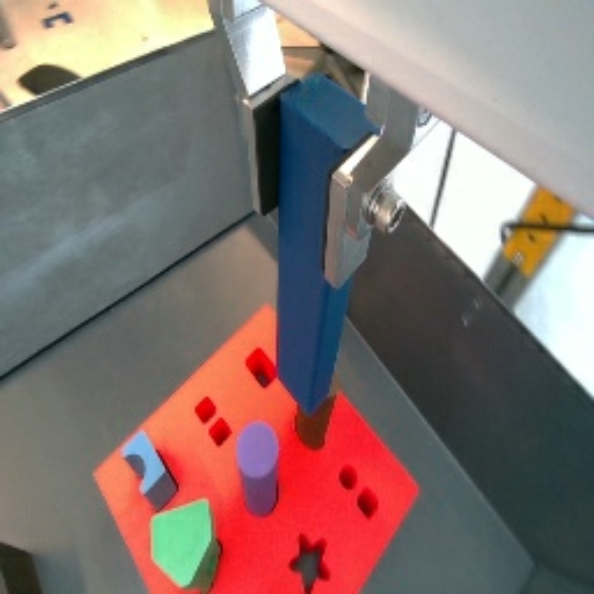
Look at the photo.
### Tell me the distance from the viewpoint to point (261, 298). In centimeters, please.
51.6 cm

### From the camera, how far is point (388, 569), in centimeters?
37.3 cm

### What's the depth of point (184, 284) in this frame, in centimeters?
51.9 cm

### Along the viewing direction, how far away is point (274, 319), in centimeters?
44.5 cm

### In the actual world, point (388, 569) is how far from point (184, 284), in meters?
0.370 m

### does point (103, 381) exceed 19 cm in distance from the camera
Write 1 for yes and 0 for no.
1

